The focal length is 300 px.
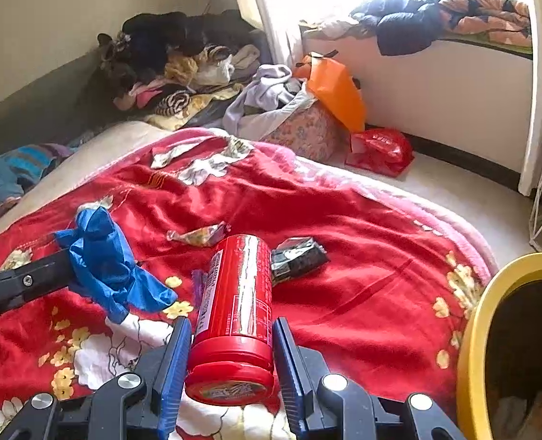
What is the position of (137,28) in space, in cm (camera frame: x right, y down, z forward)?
(-75.0, -121.4, 138.4)

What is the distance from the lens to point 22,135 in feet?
4.71

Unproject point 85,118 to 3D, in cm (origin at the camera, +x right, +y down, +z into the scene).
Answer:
(-127.4, -76.8, 169.8)

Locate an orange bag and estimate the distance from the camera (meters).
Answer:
(335, 92), 1.360 meters

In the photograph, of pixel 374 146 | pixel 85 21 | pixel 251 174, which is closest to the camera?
pixel 251 174

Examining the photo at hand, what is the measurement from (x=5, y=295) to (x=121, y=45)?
6.086ft

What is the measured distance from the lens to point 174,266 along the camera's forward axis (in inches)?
12.69

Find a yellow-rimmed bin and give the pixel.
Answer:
(474, 369)

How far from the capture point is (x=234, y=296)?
0.12 meters

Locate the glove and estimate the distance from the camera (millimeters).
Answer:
[109, 264], 126 millimeters

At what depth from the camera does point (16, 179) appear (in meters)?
1.04

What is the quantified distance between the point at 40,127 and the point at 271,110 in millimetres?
1585

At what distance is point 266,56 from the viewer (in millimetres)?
1687

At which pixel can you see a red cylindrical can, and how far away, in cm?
(234, 312), 11.2 cm

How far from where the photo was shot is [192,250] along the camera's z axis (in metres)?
0.33

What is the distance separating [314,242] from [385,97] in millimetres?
1469

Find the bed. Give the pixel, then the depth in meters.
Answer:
(282, 202), 0.354 meters

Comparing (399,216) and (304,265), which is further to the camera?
(399,216)

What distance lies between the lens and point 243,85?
167.5 cm

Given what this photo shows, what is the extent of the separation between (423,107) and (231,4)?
153.4 centimetres

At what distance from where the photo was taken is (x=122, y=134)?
1261mm

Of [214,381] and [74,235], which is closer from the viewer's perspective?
[214,381]

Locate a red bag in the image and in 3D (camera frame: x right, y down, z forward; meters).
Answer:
[380,149], at (0.547, -0.355, 1.361)
